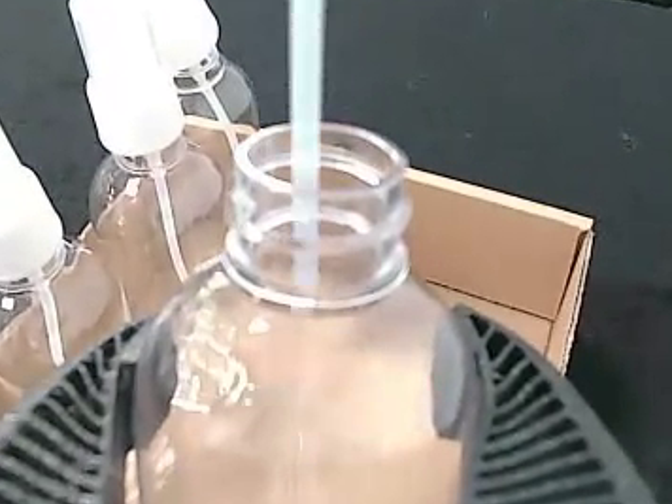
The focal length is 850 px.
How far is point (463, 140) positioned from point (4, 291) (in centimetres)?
21.0

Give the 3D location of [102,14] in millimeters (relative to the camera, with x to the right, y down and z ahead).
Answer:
(-55, -56, 196)

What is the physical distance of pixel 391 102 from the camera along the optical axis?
0.37 m

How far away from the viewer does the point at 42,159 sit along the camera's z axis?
0.34m

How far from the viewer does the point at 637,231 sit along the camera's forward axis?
32.7 cm

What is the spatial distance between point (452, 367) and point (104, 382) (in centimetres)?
4.3

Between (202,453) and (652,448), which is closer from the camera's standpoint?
(202,453)

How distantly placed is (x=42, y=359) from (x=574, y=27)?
29.4cm

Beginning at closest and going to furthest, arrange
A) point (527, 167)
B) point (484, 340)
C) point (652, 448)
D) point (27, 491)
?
point (27, 491) → point (484, 340) → point (652, 448) → point (527, 167)

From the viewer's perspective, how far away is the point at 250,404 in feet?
0.34

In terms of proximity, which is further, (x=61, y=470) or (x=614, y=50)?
(x=614, y=50)

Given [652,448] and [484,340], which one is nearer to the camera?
[484,340]

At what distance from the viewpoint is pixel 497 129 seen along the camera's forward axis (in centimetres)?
35.8

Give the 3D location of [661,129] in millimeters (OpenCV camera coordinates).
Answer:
(133, -51, 359)

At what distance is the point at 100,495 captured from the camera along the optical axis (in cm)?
9.3

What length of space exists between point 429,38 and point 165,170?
0.678 ft

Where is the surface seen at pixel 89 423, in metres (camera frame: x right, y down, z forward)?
(-0.029, 0.020, 0.101)

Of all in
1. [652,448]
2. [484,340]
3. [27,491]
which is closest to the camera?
[27,491]

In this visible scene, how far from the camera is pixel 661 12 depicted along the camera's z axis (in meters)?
0.40

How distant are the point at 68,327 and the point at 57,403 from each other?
11.1cm

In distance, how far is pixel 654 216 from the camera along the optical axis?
13.06 inches

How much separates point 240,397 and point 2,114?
0.965ft

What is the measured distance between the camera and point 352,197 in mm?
98
